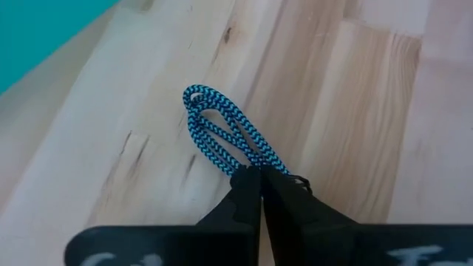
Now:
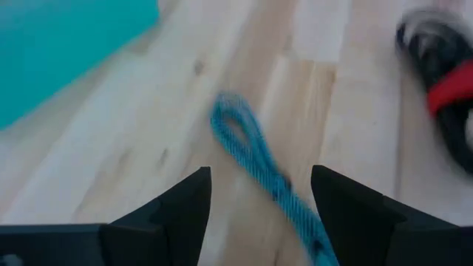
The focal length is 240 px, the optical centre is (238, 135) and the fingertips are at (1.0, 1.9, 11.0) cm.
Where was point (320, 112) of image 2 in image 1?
[399, 104]
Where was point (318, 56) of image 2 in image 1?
[396, 26]
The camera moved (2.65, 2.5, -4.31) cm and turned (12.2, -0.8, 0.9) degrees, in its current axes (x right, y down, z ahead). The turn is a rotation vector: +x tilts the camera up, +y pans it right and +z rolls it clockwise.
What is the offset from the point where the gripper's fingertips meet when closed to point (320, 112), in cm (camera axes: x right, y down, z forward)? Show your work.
Match in image 1: (399, 104)
Lens distortion: small
With the camera's turn undone = (399, 104) rotated by (-12.2, 0.8, -0.9) degrees = (403, 153)
Shift in x = 403 - 320 = 83 px
Pixels from centre = 403 - 238 = 165 px
Depth = (focal length · move right - pixels from centre · move ahead) / shift = (240 · 2.65 - 165 · (-4.31)) / 83 = (636 - (-711.15)) / 83 = 1347.15 / 83 = 16.2 cm
Right of the camera = (x - centre x) · depth / focal length = (320 - 238) · 16.2 / 240 = 5.5 cm
Down from the camera = (y - centre y) · depth / focal length = (112 - 135) · 16.2 / 240 = -1.6 cm
Offset = (right, down, depth) - fingertips = (5.5, -1.6, 16.2) - (1.0, 1.9, 11.0) = (4.5, -3.5, 5.2) cm
Between the fingers? no
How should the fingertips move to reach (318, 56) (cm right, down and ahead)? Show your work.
Match in image 1: (396, 26)
Lens distortion: small
With the camera's turn undone = (396, 26) rotated by (-12.2, 0.8, -0.9) degrees = (388, 80)
Shift in x = 388 - 318 = 70 px
Pixels from centre = 388 - 238 = 150 px
Depth = (focal length · move right - pixels from centre · move ahead) / shift = (240 · 2.65 - 150 · (-4.31)) / 70 = (636 - (-646.5)) / 70 = 1282.5 / 70 = 18.3 cm
Right of the camera = (x - centre x) · depth / focal length = (318 - 238) · 18.3 / 240 = 6.1 cm
Down from the camera = (y - centre y) · depth / focal length = (56 - 135) · 18.3 / 240 = -6.0 cm
Offset = (right, down, depth) - fingertips = (6.1, -6.0, 18.3) - (1.0, 1.9, 11.0) = (5.1, -7.9, 7.3) cm
Between the fingers? no
